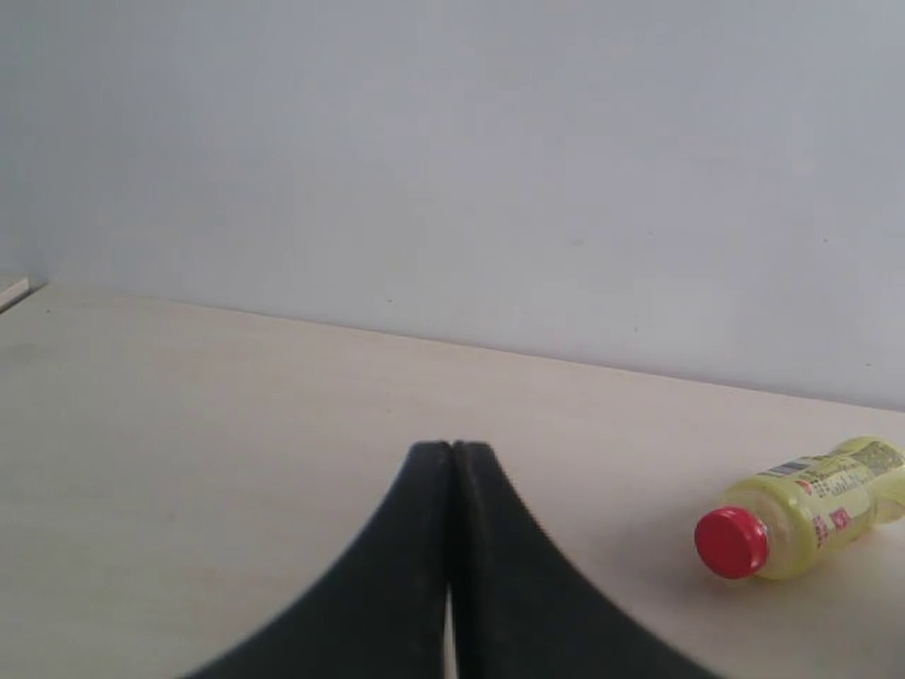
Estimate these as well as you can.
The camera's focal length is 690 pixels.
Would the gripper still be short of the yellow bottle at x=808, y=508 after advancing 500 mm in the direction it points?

Nope

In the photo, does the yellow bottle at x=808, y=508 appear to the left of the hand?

Nope

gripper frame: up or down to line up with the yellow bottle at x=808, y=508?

Down

